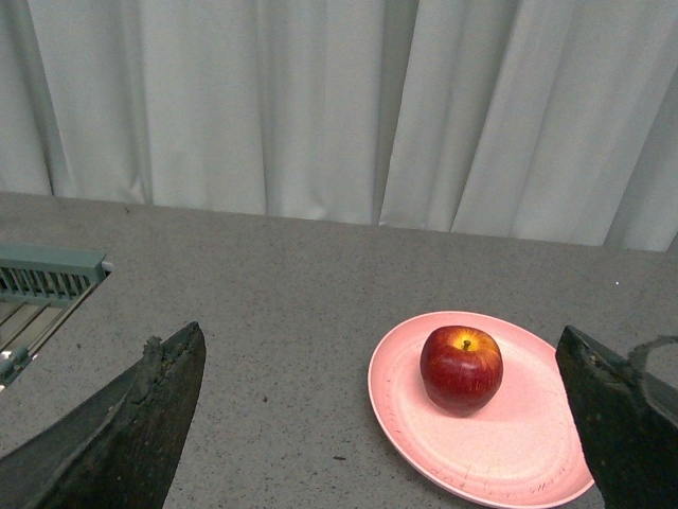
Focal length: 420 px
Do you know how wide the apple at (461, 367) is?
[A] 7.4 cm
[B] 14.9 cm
[A] 7.4 cm
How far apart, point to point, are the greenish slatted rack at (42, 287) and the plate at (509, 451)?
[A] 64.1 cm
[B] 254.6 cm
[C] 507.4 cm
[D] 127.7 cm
[A] 64.1 cm
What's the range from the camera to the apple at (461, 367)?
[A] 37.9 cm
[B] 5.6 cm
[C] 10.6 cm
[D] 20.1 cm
[A] 37.9 cm
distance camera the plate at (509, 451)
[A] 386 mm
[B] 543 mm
[A] 386 mm
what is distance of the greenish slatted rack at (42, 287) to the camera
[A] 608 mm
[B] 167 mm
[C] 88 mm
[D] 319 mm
[A] 608 mm
